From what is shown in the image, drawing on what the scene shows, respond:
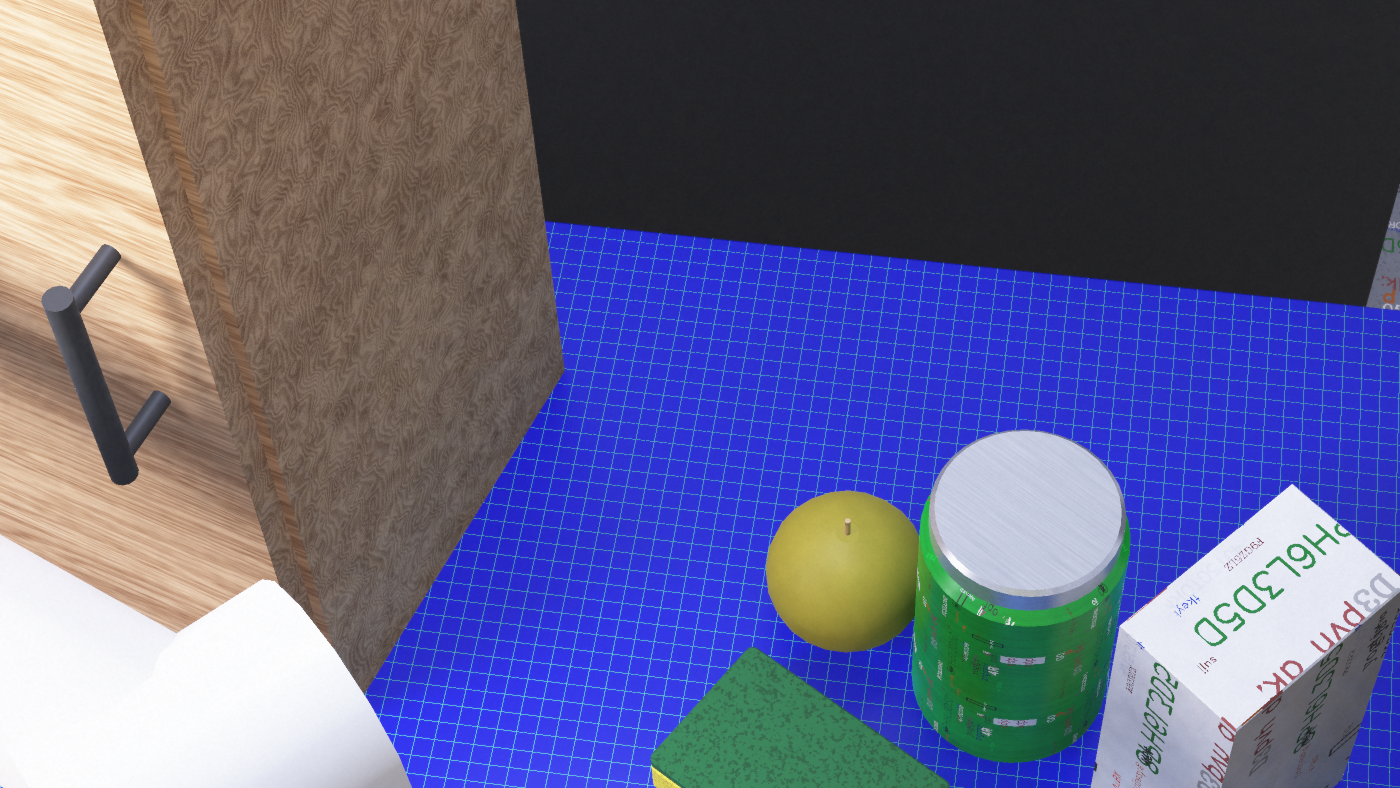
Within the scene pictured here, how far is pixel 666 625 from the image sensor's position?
1285 millimetres

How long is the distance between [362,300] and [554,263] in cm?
29.8

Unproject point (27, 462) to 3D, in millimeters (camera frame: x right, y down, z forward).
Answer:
(-278, 28, 1170)

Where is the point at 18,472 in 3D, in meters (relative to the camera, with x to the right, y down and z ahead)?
(-0.285, 0.033, 1.183)

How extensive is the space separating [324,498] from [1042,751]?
1.089 feet

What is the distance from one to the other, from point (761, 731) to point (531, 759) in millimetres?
105

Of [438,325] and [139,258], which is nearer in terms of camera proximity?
[139,258]

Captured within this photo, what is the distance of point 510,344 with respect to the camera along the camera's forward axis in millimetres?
1283

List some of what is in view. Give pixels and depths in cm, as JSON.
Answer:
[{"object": "jar", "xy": [1018, 595], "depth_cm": 112.0}]

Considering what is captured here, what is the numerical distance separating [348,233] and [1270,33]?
80.9cm

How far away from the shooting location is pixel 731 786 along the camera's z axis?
121.0cm

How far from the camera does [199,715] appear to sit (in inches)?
35.71

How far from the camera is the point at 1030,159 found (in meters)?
1.844

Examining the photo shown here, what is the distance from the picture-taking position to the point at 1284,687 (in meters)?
1.064

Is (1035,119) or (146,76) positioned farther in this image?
(1035,119)

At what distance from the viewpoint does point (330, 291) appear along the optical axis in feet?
3.543

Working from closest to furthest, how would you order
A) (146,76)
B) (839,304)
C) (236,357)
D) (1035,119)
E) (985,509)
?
(146,76) < (236,357) < (985,509) < (839,304) < (1035,119)

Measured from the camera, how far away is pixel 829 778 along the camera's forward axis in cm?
121.1
